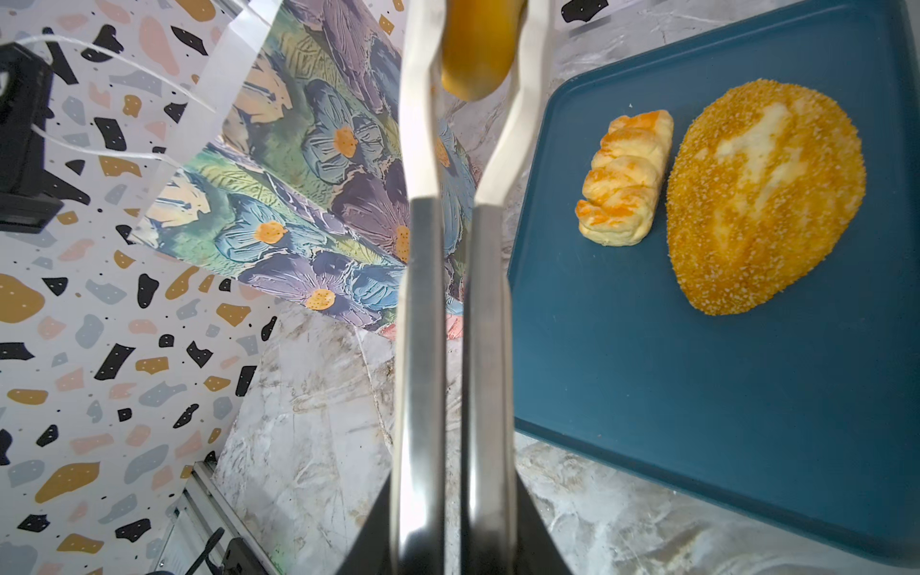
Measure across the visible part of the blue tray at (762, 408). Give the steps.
True span ≈ 38.3 cm
Edge pixels: (714, 31), (714, 501)
Apparent span = 501 - 31 = 470 px
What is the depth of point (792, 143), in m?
0.195
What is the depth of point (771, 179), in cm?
19.5
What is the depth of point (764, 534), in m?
0.190
